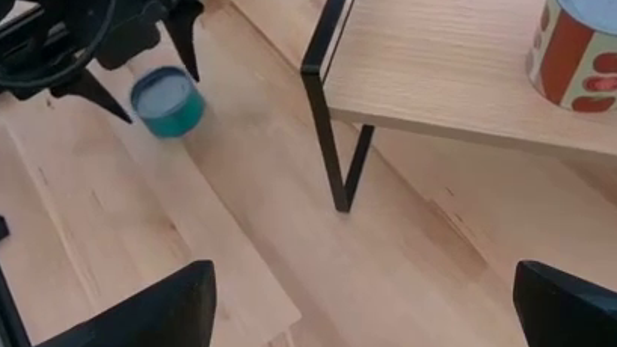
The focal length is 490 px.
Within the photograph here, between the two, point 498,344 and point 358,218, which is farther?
point 358,218

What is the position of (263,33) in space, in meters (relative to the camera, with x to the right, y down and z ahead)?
(-0.048, -0.149, 0.534)

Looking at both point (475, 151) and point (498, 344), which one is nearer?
point (498, 344)

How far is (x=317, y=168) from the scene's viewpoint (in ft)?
1.450

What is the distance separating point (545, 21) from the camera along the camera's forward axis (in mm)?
245

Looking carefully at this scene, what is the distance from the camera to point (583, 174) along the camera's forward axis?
0.394 m

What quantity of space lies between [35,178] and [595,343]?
20.56 inches

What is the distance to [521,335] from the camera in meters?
0.344

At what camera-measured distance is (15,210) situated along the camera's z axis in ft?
1.569

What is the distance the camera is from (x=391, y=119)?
281 mm

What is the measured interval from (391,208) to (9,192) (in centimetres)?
37.2

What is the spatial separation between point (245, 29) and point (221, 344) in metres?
0.333

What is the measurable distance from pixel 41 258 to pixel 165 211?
0.119 metres

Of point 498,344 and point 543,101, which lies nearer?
point 543,101

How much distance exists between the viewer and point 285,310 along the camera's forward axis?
38.4 centimetres

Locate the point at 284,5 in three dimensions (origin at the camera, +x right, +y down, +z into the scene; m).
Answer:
(-0.026, -0.185, 0.550)

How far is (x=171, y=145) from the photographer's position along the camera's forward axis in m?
0.483

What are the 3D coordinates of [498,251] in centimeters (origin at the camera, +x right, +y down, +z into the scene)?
(15.0, 6.1, 37.6)

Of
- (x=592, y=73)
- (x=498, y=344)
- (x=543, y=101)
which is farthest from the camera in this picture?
(x=498, y=344)

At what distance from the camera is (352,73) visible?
300mm

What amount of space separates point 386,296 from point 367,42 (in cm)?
19.1

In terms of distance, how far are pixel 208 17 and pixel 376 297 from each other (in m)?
0.368

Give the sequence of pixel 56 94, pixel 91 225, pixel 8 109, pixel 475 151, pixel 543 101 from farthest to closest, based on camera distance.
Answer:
pixel 8 109 → pixel 91 225 → pixel 475 151 → pixel 56 94 → pixel 543 101
